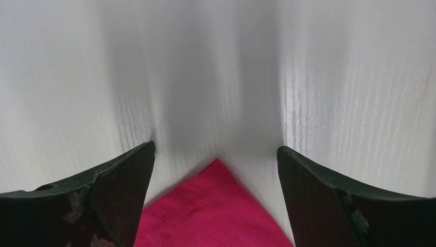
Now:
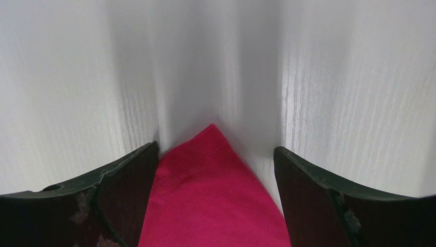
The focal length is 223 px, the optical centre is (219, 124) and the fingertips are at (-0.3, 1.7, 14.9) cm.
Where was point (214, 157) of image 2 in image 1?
[221, 189]
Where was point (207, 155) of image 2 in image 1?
[213, 188]
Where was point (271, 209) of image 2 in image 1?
[278, 235]
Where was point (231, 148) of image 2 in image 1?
[237, 182]
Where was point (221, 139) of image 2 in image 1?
[227, 173]
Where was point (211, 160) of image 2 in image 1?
[218, 193]
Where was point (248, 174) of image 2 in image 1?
[254, 204]
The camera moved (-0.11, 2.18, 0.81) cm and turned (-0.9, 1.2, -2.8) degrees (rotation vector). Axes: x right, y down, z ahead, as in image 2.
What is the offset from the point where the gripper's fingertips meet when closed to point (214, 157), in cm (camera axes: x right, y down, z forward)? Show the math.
In image 1: (221, 189)
Lens distortion: small
With the camera's turn undone = (221, 189) rotated by (0.9, -1.2, 2.8) degrees = (213, 185)
Disparity in y = 185 - 157 = 28 px
Pixels from centre = 185 - 124 = 61 px
Depth = (focal length · move down - pixels from centre · move ahead) / disparity = (223 · 2.18 - 61 · 0.81) / 28 = (486.14 - 49.41) / 28 = 436.73 / 28 = 15.6 cm
Right of the camera = (x - centre x) · depth / focal length = (214 - 219) · 15.6 / 223 = -0.3 cm
Down from the camera = (y - centre y) · depth / focal length = (157 - 124) · 15.6 / 223 = 2.3 cm
From the fingertips = (right, down, depth) - fingertips = (-0.3, 2.3, 15.6) - (-0.3, 1.7, 14.9) = (0.0, 0.6, 0.7) cm
Would closing now pinch that exact spot? yes
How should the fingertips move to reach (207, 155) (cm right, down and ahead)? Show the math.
In image 1: (213, 188)
Lens distortion: small
With the camera's turn undone = (213, 188) rotated by (0.9, -1.2, 2.8) degrees = (205, 184)
Disparity in y = 184 - 155 = 29 px
Pixels from centre = 184 - 124 = 60 px
Depth = (focal length · move down - pixels from centre · move ahead) / disparity = (223 · 2.18 - 60 · 0.81) / 29 = (486.14 - 48.6) / 29 = 437.54 / 29 = 15.1 cm
Right of the camera = (x - centre x) · depth / focal length = (207 - 219) · 15.1 / 223 = -0.8 cm
Down from the camera = (y - centre y) · depth / focal length = (155 - 124) · 15.1 / 223 = 2.1 cm
From the fingertips = (right, down, depth) - fingertips = (-0.8, 2.1, 15.1) - (-0.3, 1.7, 14.9) = (-0.5, 0.4, 0.2) cm
Would closing now pinch that exact spot? yes
